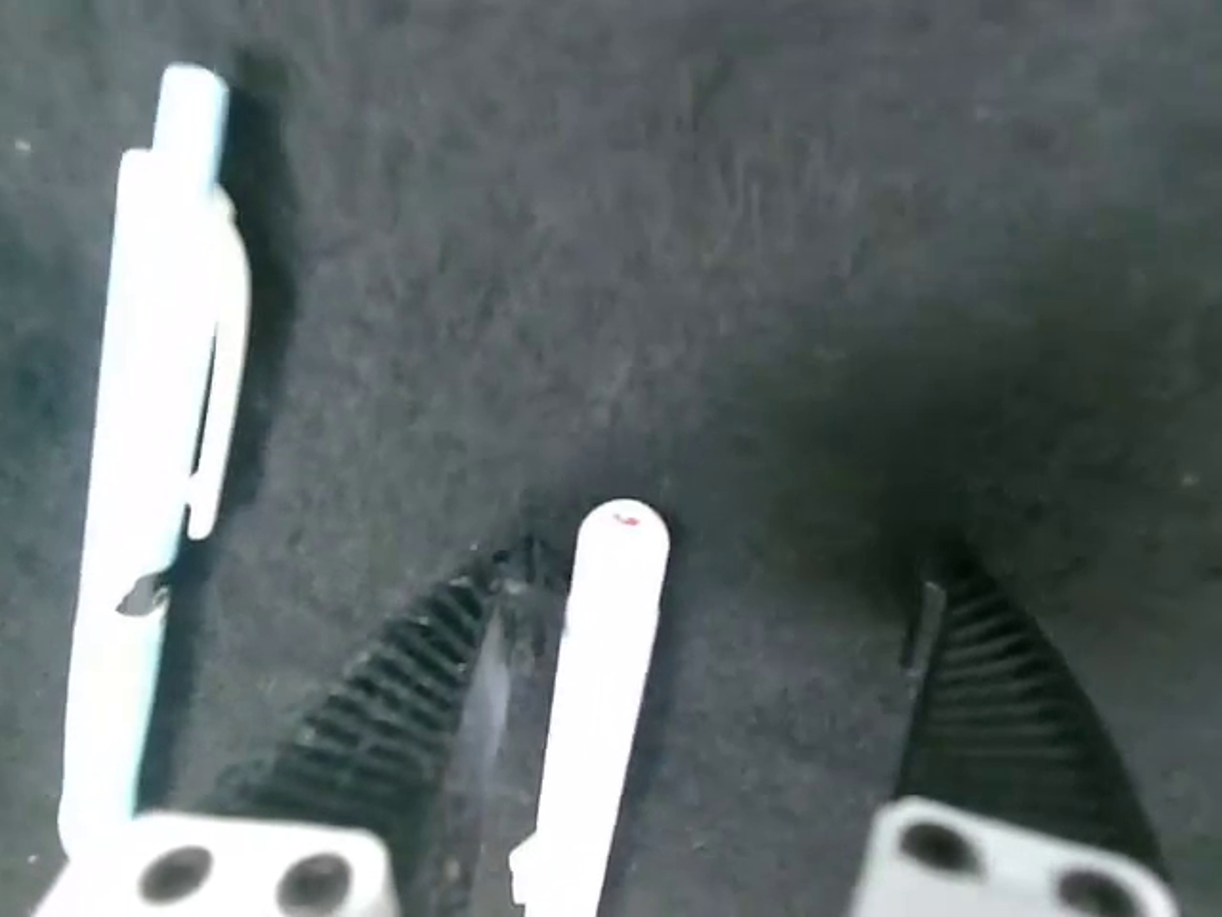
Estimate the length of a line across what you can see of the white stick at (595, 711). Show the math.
Physical span ≈ 1.3 cm
Endpoints: (552, 702), (638, 720)
Span in the image = √((638 − 552)² + (720 − 702)²) = 88 px
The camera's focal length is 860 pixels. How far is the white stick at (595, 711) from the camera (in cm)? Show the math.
Depth = focal length × physical span ÷ span in the image = 860 × 1.3 ÷ 88 = 12.7 cm
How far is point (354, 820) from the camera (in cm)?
8.1
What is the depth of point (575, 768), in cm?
13.1
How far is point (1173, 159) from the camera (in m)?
0.086
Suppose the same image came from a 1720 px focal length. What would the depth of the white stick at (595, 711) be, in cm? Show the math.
Depth = focal length × physical span ÷ span in the image = 1720 × 1.3 ÷ 88 = 25.4 cm
